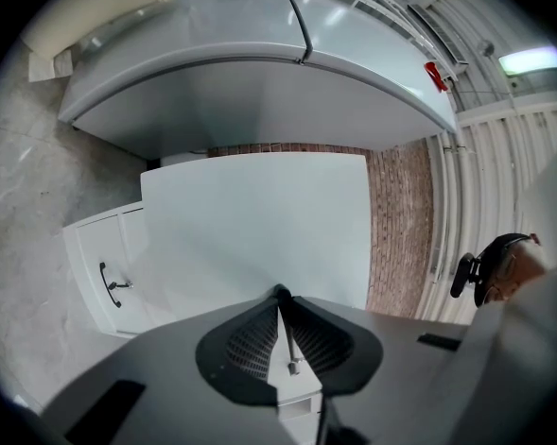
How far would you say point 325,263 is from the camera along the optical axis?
12.1 centimetres

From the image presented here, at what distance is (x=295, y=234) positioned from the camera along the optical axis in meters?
0.118

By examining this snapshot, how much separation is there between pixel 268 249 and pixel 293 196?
5.0 cm

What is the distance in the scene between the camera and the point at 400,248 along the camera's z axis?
1.048m

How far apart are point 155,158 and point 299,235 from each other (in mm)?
869

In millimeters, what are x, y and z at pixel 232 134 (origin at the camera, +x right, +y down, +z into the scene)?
(-200, -383, 550)

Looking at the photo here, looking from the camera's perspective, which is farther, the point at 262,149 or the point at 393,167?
the point at 393,167

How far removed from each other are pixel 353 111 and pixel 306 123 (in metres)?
0.186

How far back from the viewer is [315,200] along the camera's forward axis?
0.120 metres

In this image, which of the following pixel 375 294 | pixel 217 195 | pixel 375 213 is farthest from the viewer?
pixel 375 294

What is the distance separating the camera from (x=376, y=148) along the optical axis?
2.590 feet

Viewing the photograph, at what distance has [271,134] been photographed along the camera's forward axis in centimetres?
60.1

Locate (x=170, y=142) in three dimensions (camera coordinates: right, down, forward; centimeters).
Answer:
(-45.4, -34.4, 47.5)

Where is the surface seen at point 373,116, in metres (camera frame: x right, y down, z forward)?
(0.369, -0.422, 0.426)

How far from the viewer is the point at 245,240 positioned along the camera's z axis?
0.113 meters

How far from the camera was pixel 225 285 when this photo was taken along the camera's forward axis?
0.365ft

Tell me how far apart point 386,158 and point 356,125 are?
67.1cm

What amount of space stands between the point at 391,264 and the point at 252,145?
1424mm

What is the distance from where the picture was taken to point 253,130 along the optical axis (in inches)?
21.49

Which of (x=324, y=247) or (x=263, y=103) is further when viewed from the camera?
(x=263, y=103)

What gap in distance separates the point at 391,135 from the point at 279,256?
89.0 cm

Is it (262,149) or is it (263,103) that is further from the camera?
(262,149)

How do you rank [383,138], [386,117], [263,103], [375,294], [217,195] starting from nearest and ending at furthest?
[217,195] < [263,103] < [386,117] < [383,138] < [375,294]
